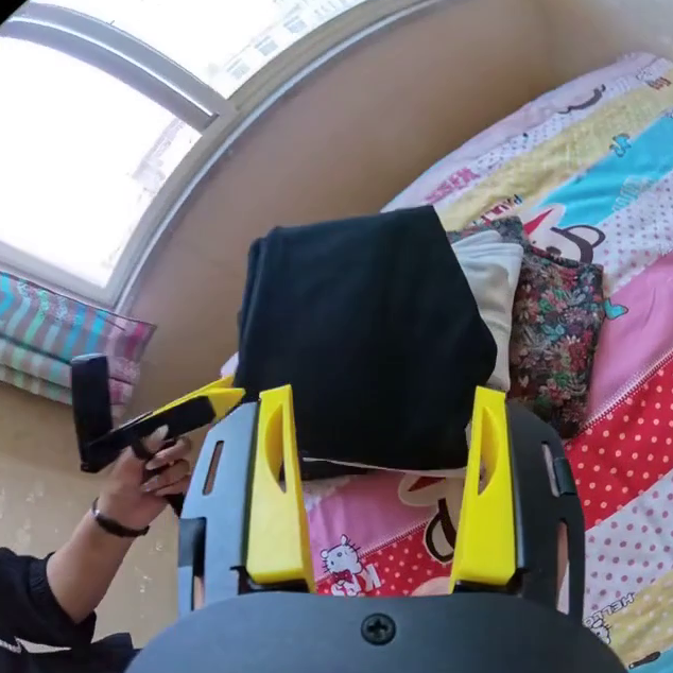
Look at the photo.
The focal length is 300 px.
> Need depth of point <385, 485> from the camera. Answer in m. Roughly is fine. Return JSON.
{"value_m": 0.40}
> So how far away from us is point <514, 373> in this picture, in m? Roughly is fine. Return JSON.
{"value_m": 0.30}
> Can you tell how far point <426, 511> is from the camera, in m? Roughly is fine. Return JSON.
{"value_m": 0.34}
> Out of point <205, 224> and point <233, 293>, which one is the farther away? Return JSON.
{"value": "point <233, 293>"}
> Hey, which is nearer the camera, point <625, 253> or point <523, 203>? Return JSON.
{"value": "point <625, 253>"}
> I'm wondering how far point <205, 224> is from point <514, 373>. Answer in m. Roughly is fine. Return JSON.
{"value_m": 1.01}
